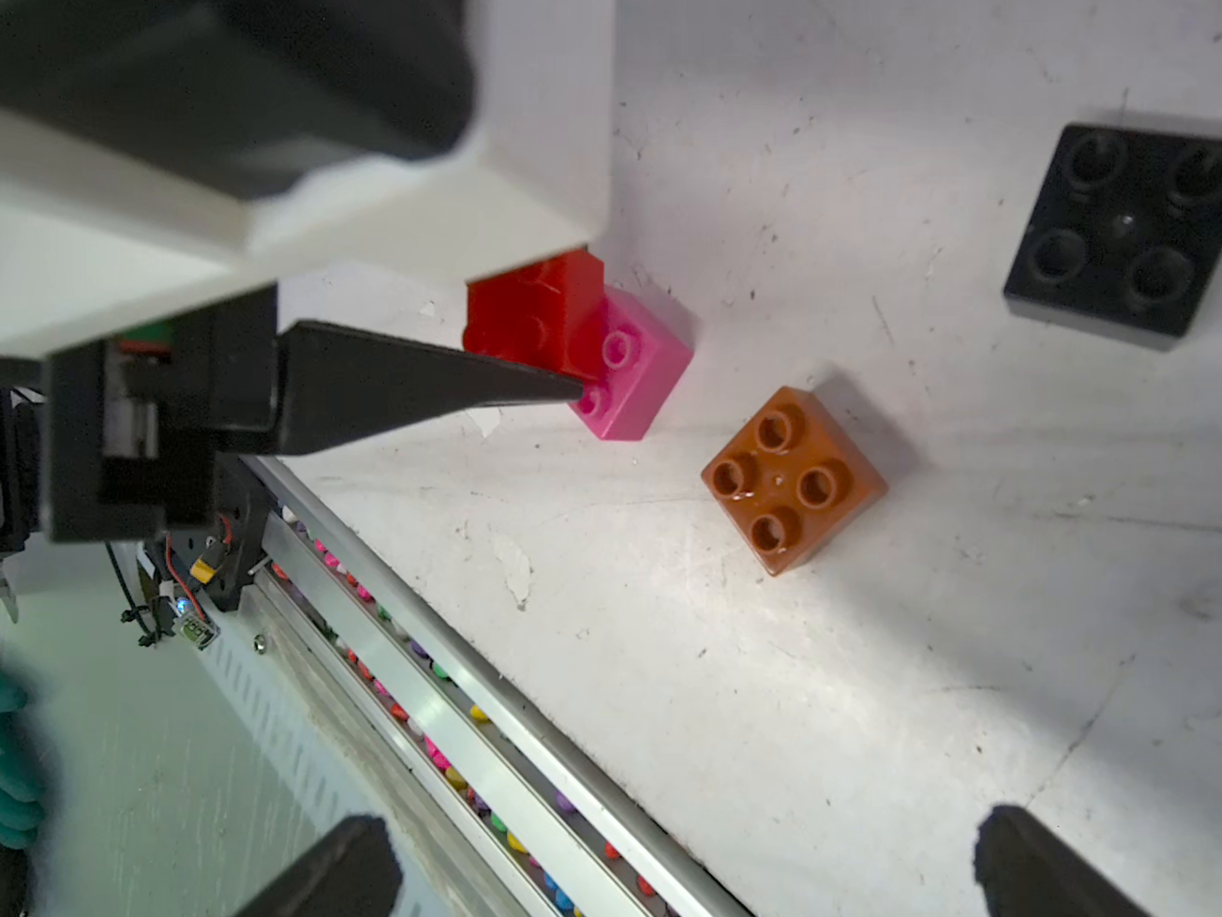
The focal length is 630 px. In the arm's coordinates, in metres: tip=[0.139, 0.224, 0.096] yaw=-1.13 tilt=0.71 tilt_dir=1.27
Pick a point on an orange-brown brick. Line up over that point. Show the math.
Orange-brown brick: pixel (791, 477)
Where the gripper would land: (849, 692)
Gap right in the image ≈ -0.008 m
Gap up in the image ≈ 0.053 m
Image right, in the arm's axes = (cos(yaw), sin(yaw)) = (cos(-1.13), sin(-1.13)) = (0.427, -0.904)
Image up, in the arm's axes = (-sin(yaw), cos(yaw)) = (0.904, 0.427)
Move = gap right · image right + gap up · image up = -0.008 · (0.427, -0.904) + 0.053 · (0.904, 0.427) = (0.044, 0.030) m
New position = tip + move = (0.139, 0.224) + (0.044, 0.030) = (0.183, 0.254) m
Length of the move = √(0.044² + 0.030²) = 0.053 m
Lined up to begin with (within 0.02 m)? 0.053 ≥ 0.02, so no
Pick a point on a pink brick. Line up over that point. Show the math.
Pink brick: pixel (647, 355)
Where the gripper would land: (849, 692)
Gap right in the image ≈ -0.049 m
Gap up in the image ≈ 0.083 m
Image right, in the arm's axes = (cos(yaw), sin(yaw)) = (cos(-1.13), sin(-1.13)) = (0.427, -0.904)
Image up, in the arm's axes = (-sin(yaw), cos(yaw)) = (0.904, 0.427)
Move = gap right · image right + gap up · image up = -0.049 · (0.427, -0.904) + 0.083 · (0.904, 0.427) = (0.054, 0.080) m
New position = tip + move = (0.139, 0.224) + (0.054, 0.080) = (0.193, 0.304) m
Length of the move = √(0.054² + 0.080²) = 0.097 m
Lined up to begin with (within 0.02 m)? 0.097 ≥ 0.02, so no
